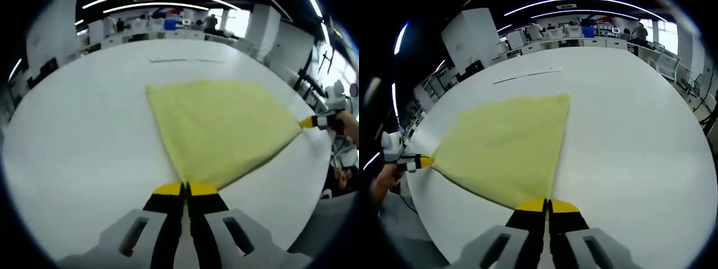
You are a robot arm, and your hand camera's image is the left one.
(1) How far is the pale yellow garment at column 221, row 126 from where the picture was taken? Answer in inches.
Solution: It's roughly 6.9 in from the lens.
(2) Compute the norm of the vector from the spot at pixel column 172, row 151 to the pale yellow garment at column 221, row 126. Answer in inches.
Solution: About 3.3 in.
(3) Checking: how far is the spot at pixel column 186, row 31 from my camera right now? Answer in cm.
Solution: 164.3 cm from the camera.
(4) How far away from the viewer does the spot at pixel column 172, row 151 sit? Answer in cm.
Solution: 14.5 cm, roughly.
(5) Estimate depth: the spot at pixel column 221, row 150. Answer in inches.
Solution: 5.8 in from the camera.
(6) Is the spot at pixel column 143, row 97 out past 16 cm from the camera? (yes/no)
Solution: Yes
